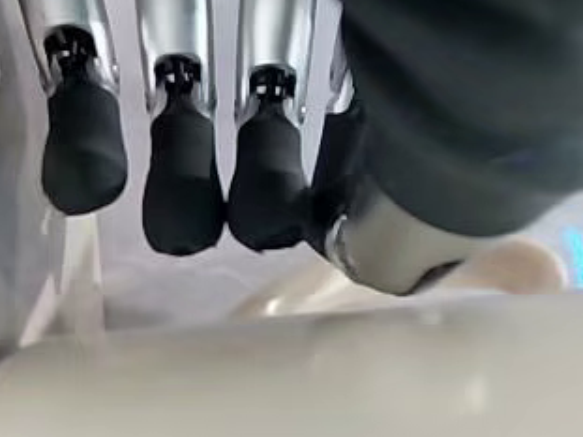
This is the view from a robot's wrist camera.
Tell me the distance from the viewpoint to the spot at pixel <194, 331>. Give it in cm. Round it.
10
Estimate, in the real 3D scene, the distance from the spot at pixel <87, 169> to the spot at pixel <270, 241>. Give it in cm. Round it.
4
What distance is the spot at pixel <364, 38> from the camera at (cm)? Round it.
7
